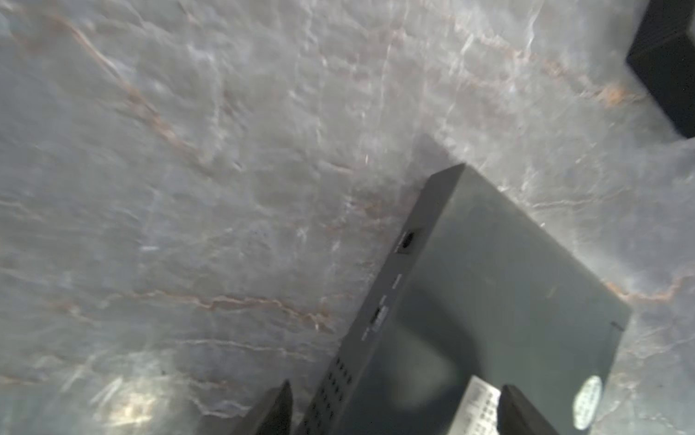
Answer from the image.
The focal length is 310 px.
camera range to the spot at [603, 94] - 153 mm
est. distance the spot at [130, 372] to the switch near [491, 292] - 111 mm
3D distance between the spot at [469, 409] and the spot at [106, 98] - 138 mm
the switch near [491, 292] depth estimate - 98 mm
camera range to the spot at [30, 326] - 92 mm
